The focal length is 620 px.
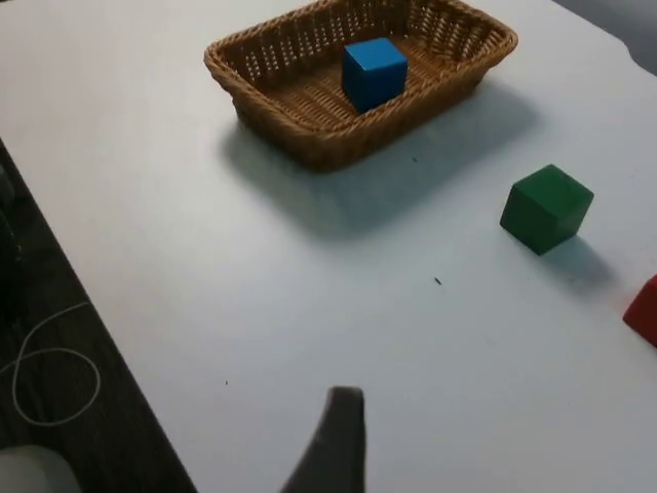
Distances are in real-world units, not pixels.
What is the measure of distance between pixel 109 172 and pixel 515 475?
1.448 ft

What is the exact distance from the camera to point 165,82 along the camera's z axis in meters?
0.696

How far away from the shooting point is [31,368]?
1342 millimetres

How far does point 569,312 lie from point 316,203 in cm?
23.8

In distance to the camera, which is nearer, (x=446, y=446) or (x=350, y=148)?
(x=446, y=446)

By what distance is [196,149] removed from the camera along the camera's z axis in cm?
62.5

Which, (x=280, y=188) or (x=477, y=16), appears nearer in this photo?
(x=280, y=188)

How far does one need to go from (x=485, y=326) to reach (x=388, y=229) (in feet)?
0.411

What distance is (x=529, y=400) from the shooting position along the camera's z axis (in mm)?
457

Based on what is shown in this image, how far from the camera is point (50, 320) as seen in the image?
1.419m

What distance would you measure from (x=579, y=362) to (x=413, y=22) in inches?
18.27

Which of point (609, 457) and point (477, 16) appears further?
point (477, 16)

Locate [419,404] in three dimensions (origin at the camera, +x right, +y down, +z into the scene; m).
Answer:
(0.066, 0.101, 0.452)

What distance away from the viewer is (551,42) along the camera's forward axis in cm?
77.7

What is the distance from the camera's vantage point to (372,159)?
62.5cm

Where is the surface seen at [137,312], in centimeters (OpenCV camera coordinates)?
(-15.0, 3.8, 49.6)

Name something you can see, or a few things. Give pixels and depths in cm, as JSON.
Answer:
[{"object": "basket", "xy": [324, 146], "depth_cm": 55.1}]

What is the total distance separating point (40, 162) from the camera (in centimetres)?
60.4
